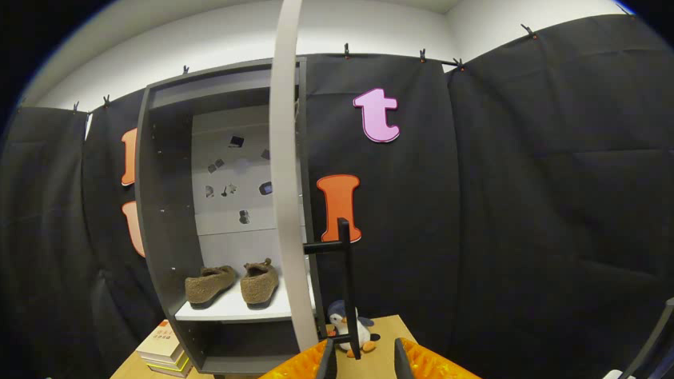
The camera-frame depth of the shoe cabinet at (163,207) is 53.7 cm.
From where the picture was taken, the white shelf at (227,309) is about 48.6 cm away.
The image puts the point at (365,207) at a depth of 110.2 cm.
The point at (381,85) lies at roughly 114.5 cm from the camera.
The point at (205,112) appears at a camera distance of 70.4 cm.
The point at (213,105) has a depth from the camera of 62.7 cm.
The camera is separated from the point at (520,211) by 80.5 cm.
